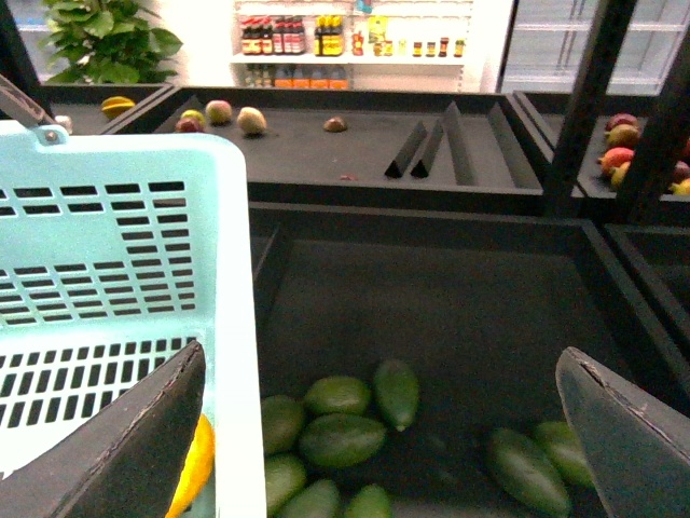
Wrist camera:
**Question:** Fingertips: closer than 20 cm to the avocado near (342, 440)? (yes/no)
**Answer:** No

